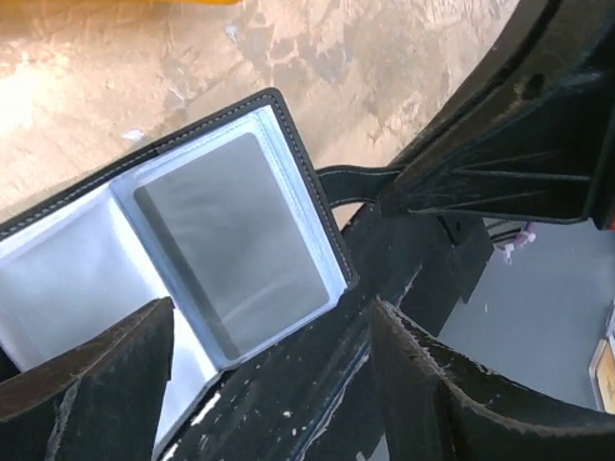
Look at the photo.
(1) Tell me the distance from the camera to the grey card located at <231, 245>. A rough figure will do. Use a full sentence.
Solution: The grey card located at <231, 245> sits 19 cm from the camera.
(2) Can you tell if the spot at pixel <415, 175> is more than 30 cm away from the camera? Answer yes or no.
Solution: no
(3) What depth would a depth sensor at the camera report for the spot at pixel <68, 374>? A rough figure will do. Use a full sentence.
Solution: The range from the camera to the spot at pixel <68, 374> is 9 cm.
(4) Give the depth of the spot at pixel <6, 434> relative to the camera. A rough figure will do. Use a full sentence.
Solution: The camera depth at the spot at pixel <6, 434> is 6 cm.
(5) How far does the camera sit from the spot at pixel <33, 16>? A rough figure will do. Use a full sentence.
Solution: From where the picture was taken, the spot at pixel <33, 16> is about 17 cm away.
